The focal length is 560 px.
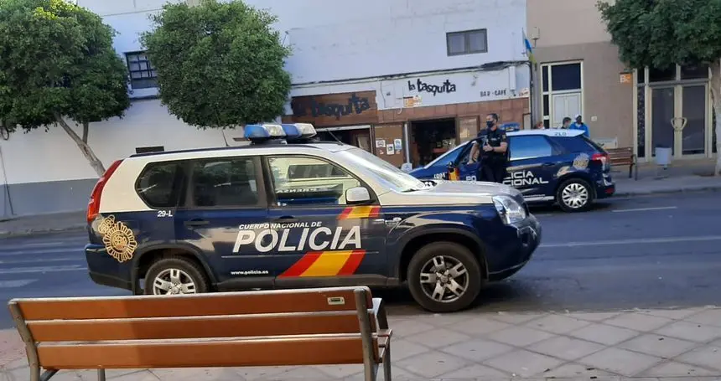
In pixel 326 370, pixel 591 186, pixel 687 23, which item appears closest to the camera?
pixel 326 370

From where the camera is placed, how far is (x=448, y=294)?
5.46 m

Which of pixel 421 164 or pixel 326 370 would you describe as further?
pixel 421 164

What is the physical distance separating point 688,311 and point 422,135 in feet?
45.6

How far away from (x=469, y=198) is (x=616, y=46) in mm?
15352

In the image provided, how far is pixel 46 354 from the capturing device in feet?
10.4

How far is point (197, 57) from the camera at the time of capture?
640 inches

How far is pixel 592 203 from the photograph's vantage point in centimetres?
1143

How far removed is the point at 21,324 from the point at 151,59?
15483 millimetres

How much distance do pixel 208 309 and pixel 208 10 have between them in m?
15.4

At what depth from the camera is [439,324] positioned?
5.10 metres

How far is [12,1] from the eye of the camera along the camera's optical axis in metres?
16.2

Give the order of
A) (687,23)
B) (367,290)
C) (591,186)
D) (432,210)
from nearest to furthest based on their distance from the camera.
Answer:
(367,290), (432,210), (591,186), (687,23)

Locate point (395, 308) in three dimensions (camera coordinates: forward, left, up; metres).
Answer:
(5.84, -0.36, -1.23)

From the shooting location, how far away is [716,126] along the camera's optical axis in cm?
1611

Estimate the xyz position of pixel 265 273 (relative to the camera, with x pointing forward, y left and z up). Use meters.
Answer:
(5.57, 0.94, -0.82)

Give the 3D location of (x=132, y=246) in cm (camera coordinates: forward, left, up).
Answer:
(573, 232, -57)

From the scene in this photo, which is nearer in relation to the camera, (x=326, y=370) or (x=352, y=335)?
(x=352, y=335)

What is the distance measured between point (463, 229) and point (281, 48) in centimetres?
1324

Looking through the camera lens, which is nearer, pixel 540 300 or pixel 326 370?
pixel 326 370

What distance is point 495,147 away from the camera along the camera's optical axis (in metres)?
10.5

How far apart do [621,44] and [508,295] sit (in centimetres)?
1320

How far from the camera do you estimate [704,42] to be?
46.2 feet
